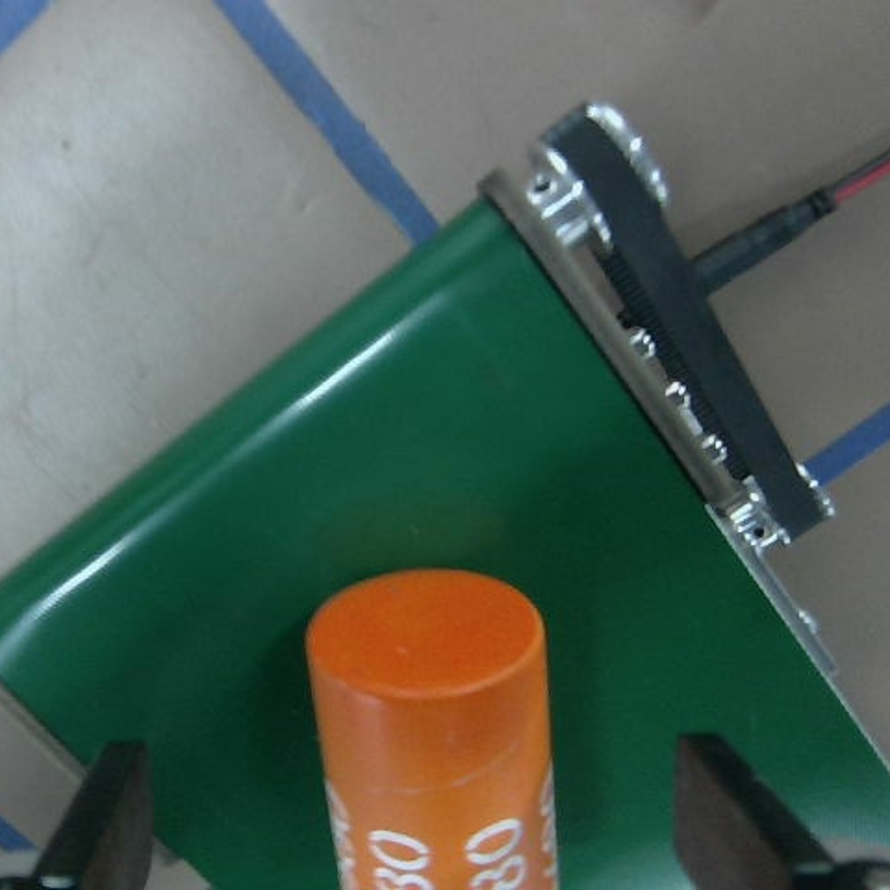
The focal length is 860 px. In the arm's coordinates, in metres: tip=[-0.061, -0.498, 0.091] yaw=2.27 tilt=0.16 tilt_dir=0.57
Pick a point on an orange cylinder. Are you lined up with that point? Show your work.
Orange cylinder: at (429, 657)
Going straight down, the gripper lands at: (403, 756)
Gap right in the image ≈ 0.005 m
Gap up in the image ≈ 0.018 m
Image right, in the arm's axes = (cos(yaw), sin(yaw)) = (cos(2.27), sin(2.27)) = (-0.644, 0.765)
Image up, in the arm's axes = (-sin(yaw), cos(yaw)) = (-0.765, -0.644)
Move = gap right × image right + gap up × image up = 0.005 × (-0.644, 0.765) + 0.018 × (-0.765, -0.644) = (-0.017, -0.008) m
New position = tip + move = (-0.061, -0.498) + (-0.017, -0.008) = (-0.078, -0.506) m
Distance to move = √((-0.017)² + (-0.008)²) = 0.019 m
Lined up (within 0.02 m)? 0.019 < 0.02, so yes
